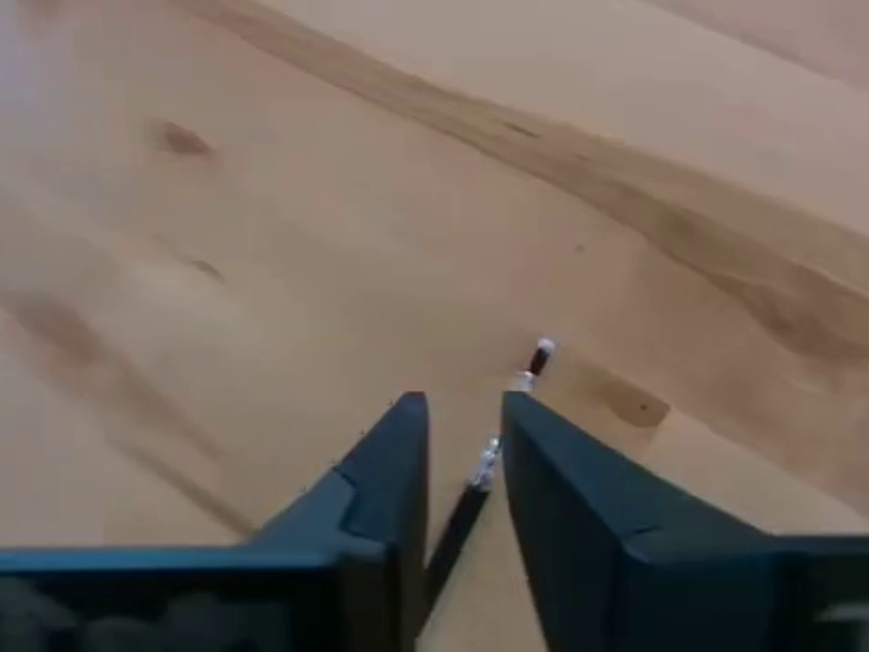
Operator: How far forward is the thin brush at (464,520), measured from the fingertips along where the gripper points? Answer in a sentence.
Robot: The forward offset of the thin brush at (464,520) from the gripper's fingertips along the approach axis is 2.4 centimetres.
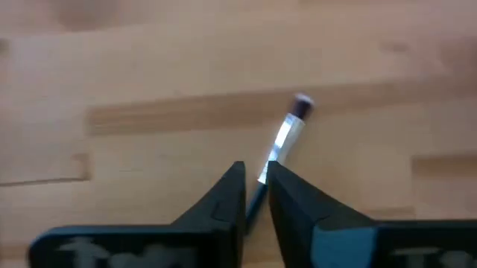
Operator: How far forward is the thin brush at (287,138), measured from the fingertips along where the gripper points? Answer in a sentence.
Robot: The forward offset of the thin brush at (287,138) from the gripper's fingertips along the approach axis is 3.1 centimetres.
